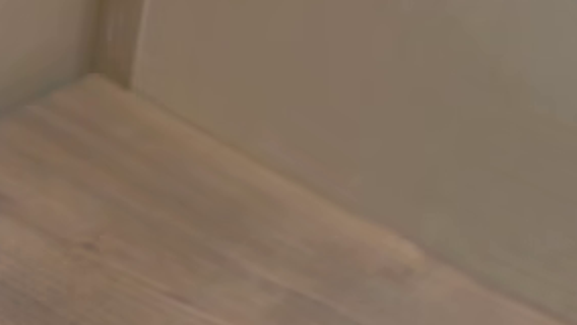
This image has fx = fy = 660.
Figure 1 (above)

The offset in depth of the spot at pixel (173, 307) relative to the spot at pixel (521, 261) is -117 mm.
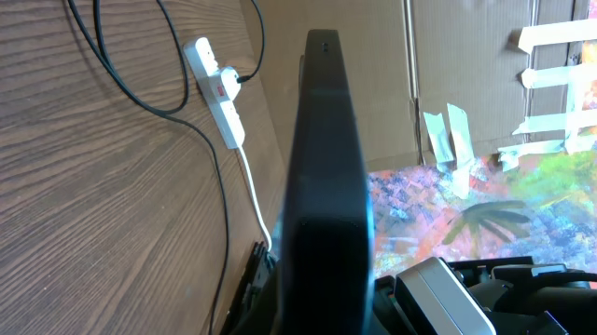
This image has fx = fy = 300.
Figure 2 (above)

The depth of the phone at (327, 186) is 57 mm.
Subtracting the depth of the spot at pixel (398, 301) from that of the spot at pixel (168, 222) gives 230 mm.
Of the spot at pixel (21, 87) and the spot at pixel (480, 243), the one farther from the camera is the spot at pixel (480, 243).
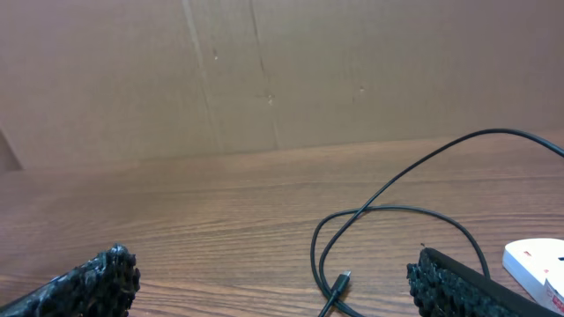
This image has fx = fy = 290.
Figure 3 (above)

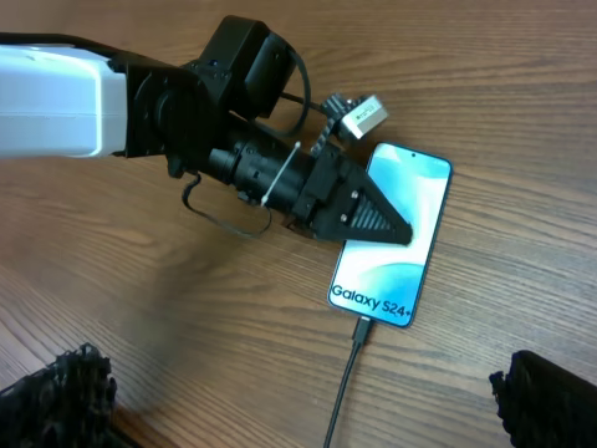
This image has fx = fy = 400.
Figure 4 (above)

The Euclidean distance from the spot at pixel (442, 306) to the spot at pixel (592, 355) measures 111 mm.
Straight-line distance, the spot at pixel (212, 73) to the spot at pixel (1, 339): 542 mm.
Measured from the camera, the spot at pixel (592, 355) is 285 mm away.
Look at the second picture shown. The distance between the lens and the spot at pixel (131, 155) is 343 mm.
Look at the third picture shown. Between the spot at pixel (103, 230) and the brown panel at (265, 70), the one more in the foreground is the spot at pixel (103, 230).
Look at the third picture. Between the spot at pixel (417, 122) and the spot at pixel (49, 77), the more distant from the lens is the spot at pixel (49, 77).
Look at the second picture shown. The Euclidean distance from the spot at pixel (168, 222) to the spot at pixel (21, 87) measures 208 mm.
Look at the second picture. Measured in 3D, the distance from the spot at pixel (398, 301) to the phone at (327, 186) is 129 mm.
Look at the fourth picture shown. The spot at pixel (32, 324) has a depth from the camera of 573 mm.
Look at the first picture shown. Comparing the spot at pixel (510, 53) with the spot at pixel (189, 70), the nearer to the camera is the spot at pixel (510, 53).
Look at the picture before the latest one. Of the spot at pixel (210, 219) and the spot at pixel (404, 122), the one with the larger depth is the spot at pixel (404, 122).
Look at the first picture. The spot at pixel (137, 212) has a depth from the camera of 738 mm.
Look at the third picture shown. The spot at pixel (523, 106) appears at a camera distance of 523 mm.
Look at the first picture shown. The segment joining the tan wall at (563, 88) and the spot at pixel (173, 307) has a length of 452 mm.
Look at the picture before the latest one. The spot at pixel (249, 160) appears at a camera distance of 635 mm.
